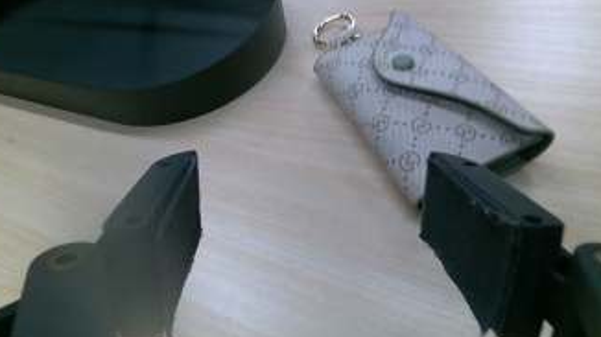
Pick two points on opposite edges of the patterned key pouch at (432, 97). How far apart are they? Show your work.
True size ≈ 6.1 cm
Edges: (369, 144), (473, 68)
Size in the image = √((473 − 369)² + (144 − 68)²) = 129 px
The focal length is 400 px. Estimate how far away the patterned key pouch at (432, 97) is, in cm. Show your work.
Depth = focal length × true size / size in the image = 400 × 6.1 / 129 = 18.9 cm
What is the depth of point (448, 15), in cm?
25.4
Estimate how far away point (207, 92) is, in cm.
22.8
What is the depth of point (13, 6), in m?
0.372
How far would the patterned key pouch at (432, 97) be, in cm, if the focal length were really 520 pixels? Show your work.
Depth = focal length × true size / size in the image = 520 × 6.1 / 129 = 24.6 cm
